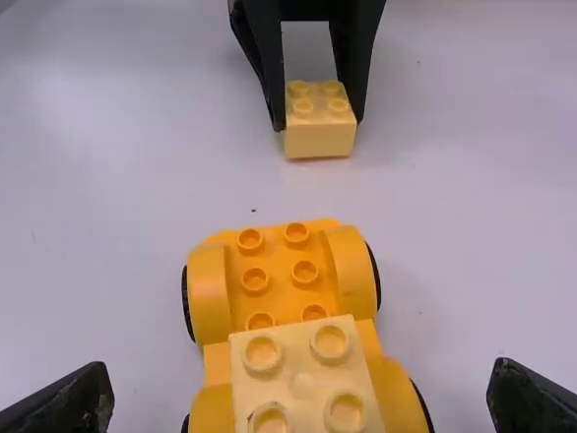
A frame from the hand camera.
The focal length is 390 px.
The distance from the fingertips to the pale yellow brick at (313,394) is 1.0 centimetres.
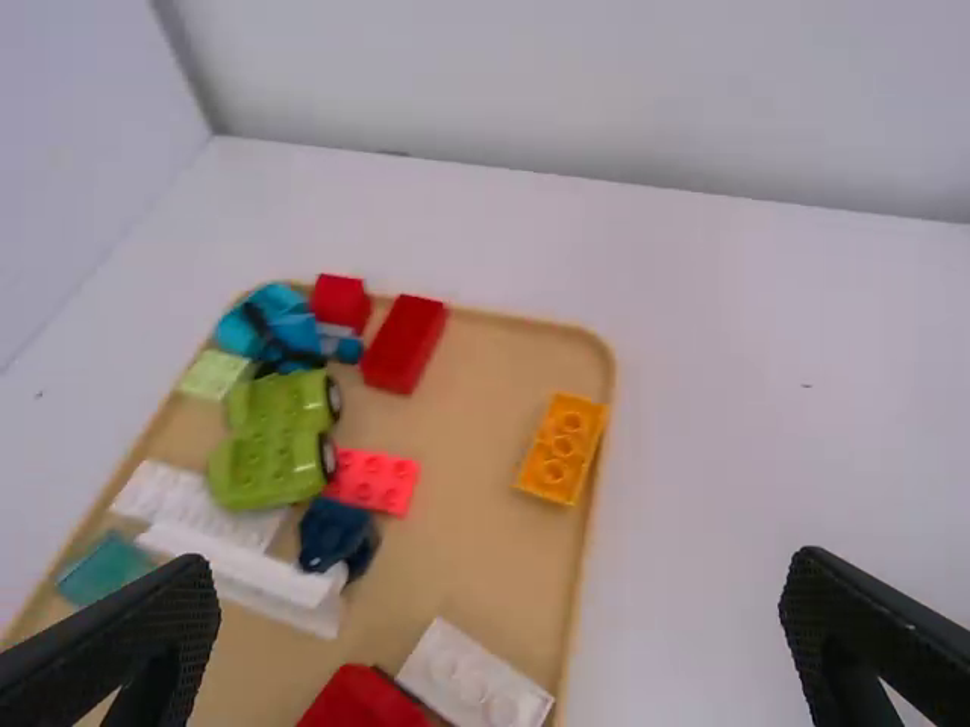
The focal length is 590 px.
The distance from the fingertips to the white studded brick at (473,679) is 19.8 centimetres.
